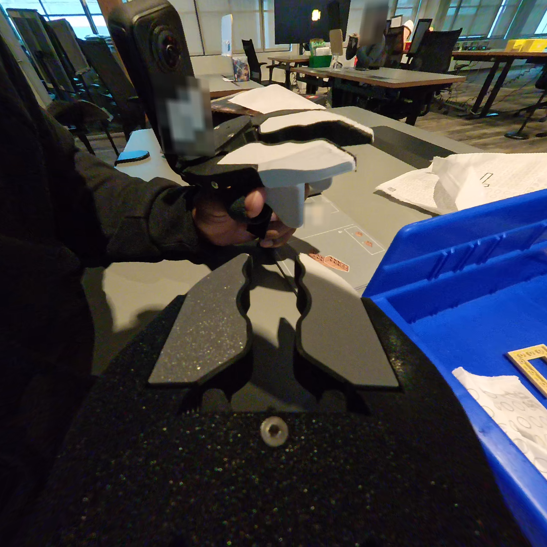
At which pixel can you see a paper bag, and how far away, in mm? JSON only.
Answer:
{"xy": [509, 414], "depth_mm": 129}

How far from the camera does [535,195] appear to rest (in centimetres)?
14.9

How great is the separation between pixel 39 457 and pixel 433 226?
10.83 inches

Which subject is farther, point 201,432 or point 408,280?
point 408,280

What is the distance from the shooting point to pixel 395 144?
0.536 m

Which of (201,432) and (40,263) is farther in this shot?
(40,263)

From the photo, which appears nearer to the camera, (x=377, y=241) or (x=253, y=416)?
(x=253, y=416)

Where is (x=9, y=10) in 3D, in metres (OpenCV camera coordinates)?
(-1.284, -1.282, 1.118)

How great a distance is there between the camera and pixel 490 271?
0.617ft

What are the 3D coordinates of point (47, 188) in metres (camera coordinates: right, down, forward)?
(-0.185, -0.069, 0.188)

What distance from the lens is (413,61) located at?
255.1 centimetres

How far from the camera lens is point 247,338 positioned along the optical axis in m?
0.076

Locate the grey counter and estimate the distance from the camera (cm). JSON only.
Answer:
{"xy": [142, 284], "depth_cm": 24.8}

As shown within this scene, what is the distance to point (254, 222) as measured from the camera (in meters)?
0.178

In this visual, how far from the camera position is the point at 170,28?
0.150m

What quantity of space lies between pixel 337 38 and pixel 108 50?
2547 mm

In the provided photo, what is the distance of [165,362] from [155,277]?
21.1 cm

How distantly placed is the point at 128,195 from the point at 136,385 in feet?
0.854

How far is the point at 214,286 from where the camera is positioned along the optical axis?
0.325ft
